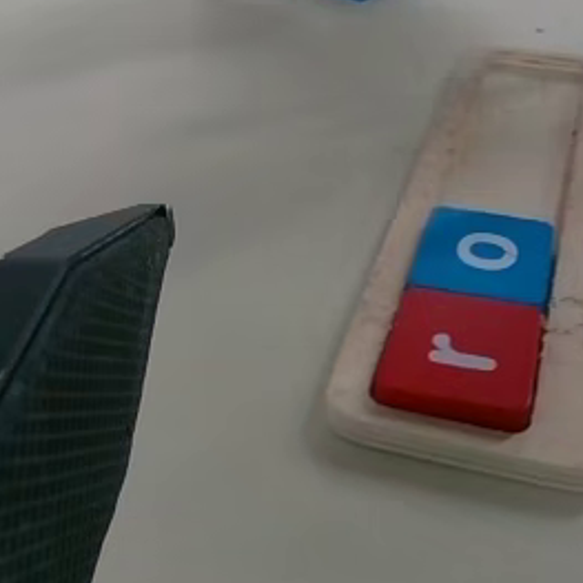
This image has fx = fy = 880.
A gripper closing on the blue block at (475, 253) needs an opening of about 3.3 centimetres.
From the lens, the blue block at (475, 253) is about 21.7 centimetres away.
